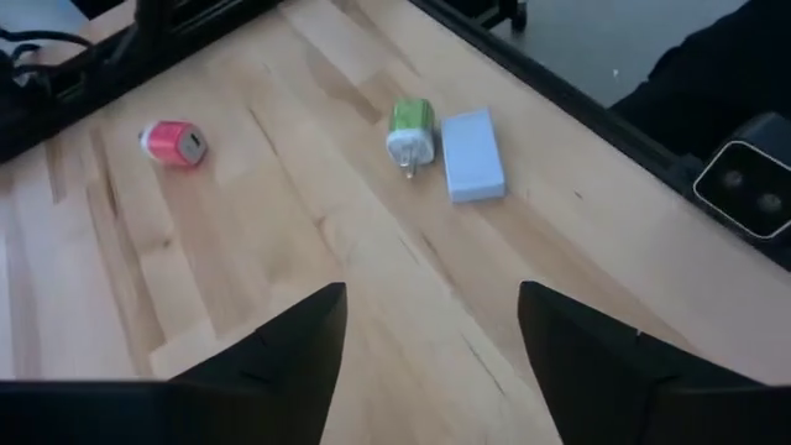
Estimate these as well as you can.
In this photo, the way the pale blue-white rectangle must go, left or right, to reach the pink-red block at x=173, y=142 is left.
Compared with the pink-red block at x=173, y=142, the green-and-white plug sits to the right in the photo.
